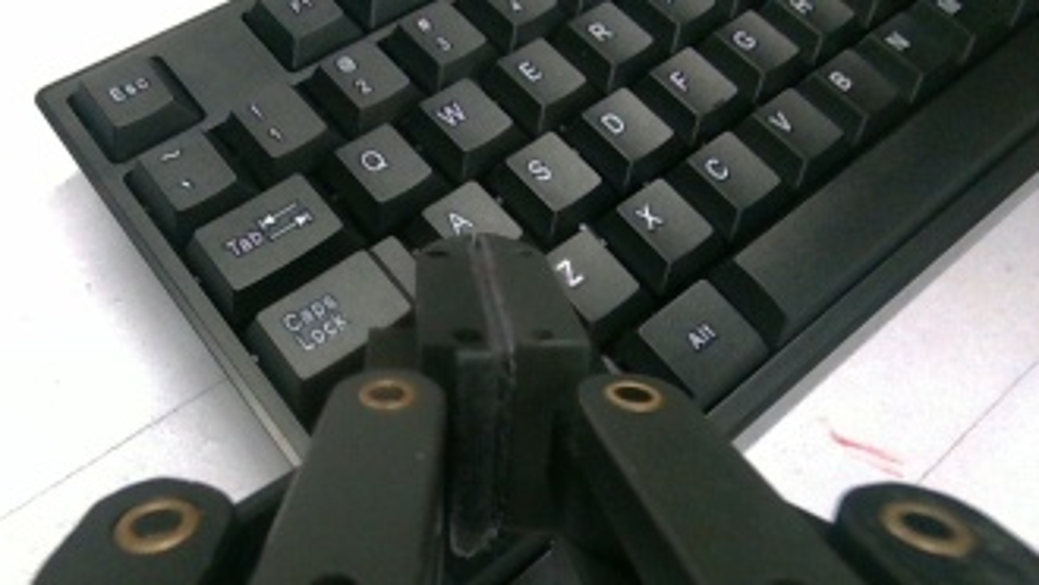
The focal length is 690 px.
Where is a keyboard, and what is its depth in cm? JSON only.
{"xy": [741, 143], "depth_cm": 12.7}
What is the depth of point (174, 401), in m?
0.12
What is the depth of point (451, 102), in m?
0.13
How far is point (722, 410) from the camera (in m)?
0.11
